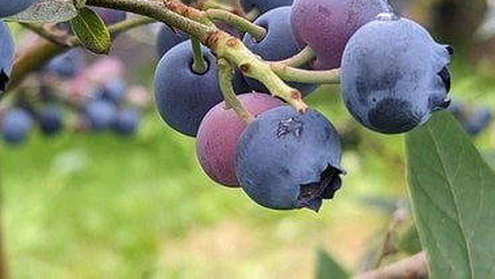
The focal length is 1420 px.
Tell me if the blueberry cluster at column 277, row 127 is beyond 3 inches from the camera.
Answer: yes
Which one is more distant from the lens: the spot at column 245, row 151 or the spot at column 452, row 151?
Answer: the spot at column 452, row 151
How far away does the spot at column 309, row 175 sit from the point where this was shot?
Answer: approximately 7.1 inches
What's the camera depth reading for the spot at column 176, row 100?
Answer: approximately 8.0 inches
